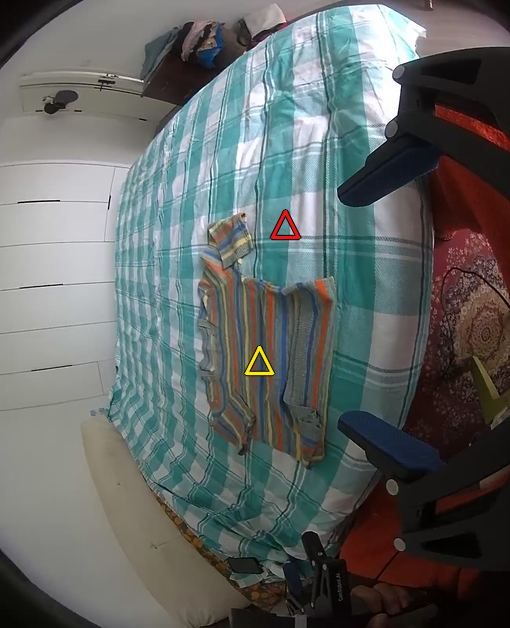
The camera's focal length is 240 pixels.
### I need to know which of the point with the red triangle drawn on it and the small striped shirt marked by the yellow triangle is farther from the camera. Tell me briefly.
The small striped shirt marked by the yellow triangle lies farther out.

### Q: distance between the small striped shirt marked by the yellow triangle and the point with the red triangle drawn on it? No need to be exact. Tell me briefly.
About 0.28 m.

